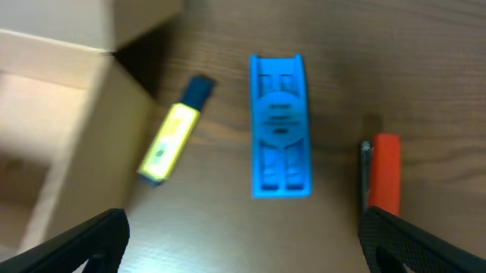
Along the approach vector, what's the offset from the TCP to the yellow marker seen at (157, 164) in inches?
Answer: Around 5 inches to go.
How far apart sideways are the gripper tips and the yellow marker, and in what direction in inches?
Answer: Roughly 3 inches to the left.
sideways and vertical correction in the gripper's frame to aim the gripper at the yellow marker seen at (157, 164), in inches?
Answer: Move 3 inches to the left and 2 inches down.
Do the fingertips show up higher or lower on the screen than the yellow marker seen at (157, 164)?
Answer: The fingertips are lower in the shot.
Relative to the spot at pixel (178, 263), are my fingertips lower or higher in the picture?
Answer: In the picture, the fingertips appear higher than the spot at pixel (178, 263).
